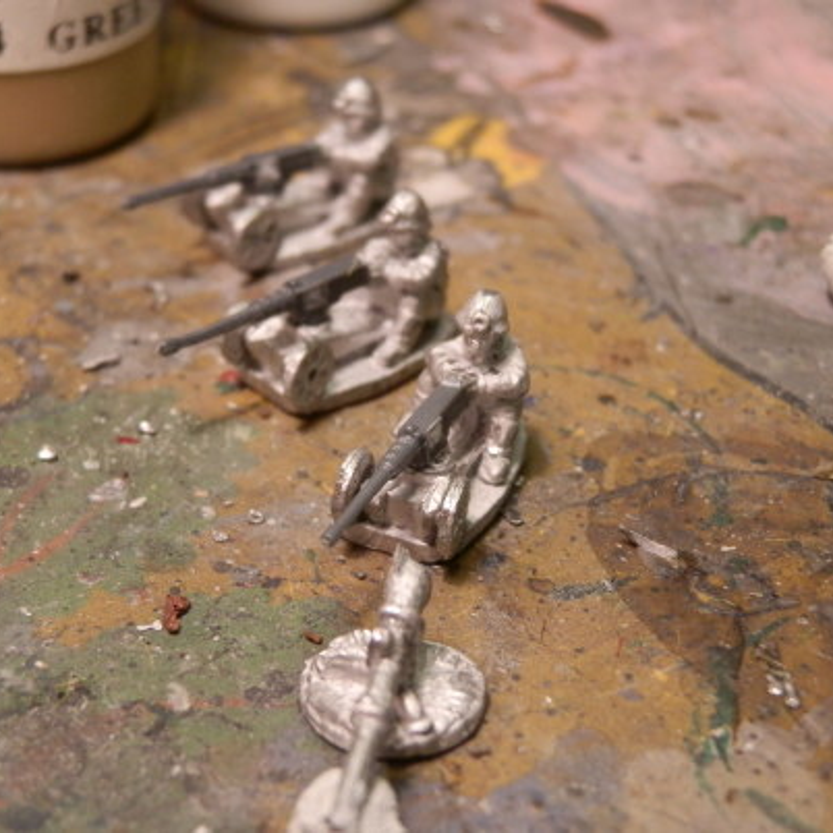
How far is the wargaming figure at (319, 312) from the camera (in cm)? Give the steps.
Edges: (162, 355), (416, 194)
Actual size: about 2.2 cm
Apparent size = sqrt((416 - 162)^2 + (355 - 194)^2) = 301 px
Focal length: about 1950 px
Depth = focal length * actual size / apparent size = 1950 * 2.2 / 301 = 14.3 cm
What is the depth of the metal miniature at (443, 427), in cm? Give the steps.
Edges: (505, 302), (324, 538)
Actual size: about 1.9 cm
Apparent size = sqrt((505 - 324)^2 + (538 - 302)^2) = 297 px
Depth = focal length * actual size / apparent size = 1950 * 1.9 / 297 = 12.5 cm
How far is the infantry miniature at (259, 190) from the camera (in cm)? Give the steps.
Edges: (122, 207), (363, 76)
Actual size: about 2.2 cm
Apparent size = sqrt((363 - 122)^2 + (207 - 76)^2) = 274 px
Depth = focal length * actual size / apparent size = 1950 * 2.2 / 274 = 15.7 cm
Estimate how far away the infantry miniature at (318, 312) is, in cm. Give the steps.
Edges: (161, 354), (414, 190)
Actual size: about 2.2 cm
Apparent size = sqrt((414 - 161)^2 + (354 - 190)^2) = 302 px
Depth = focal length * actual size / apparent size = 1950 * 2.2 / 302 = 14.2 cm
